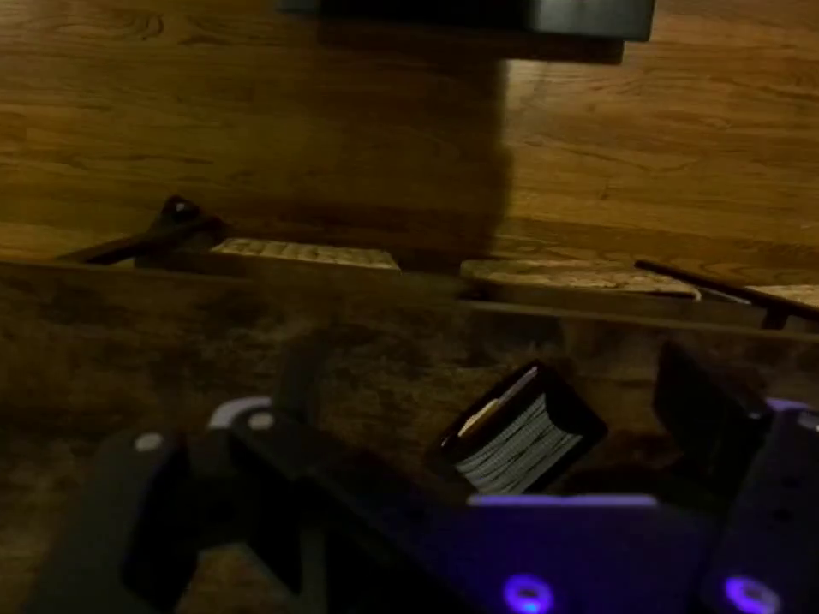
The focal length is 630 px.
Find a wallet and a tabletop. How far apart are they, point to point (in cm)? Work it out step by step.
Wallet: pixel (524, 432), depth ≈ 49.9 cm
Tabletop: pixel (77, 360), depth ≈ 50.0 cm
Gap across the image ≈ 36.0 cm
Depth gap = 50.0 - 49.9 = 0.1 cm
Total distance = √(gap across the image² + depth gap²) = √(36.0² + 0.1²) = 36.0 cm
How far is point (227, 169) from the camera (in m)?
1.221
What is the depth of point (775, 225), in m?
1.296
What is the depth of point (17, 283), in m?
0.486
